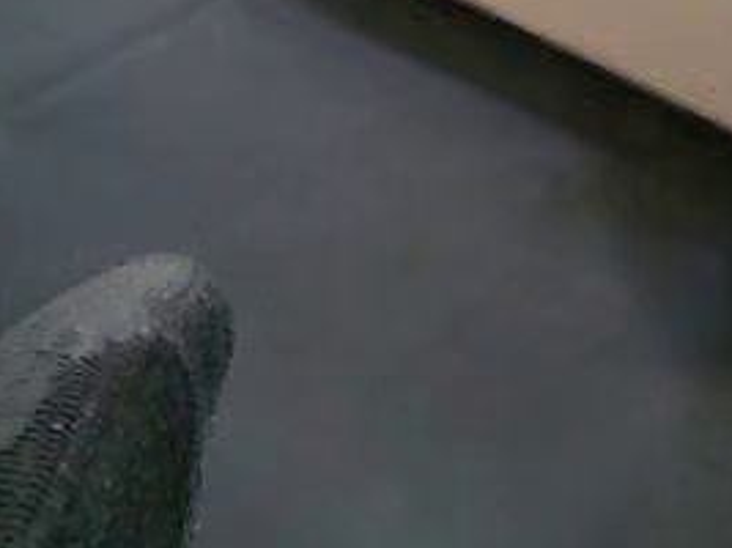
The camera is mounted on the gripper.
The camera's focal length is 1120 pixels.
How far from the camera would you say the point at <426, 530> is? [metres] 0.149 m
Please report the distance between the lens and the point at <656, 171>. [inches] 7.9 in
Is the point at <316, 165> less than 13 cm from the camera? No
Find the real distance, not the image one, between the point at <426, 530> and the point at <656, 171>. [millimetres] 87 mm
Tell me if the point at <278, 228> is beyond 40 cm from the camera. No
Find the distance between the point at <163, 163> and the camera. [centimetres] 22.0 cm
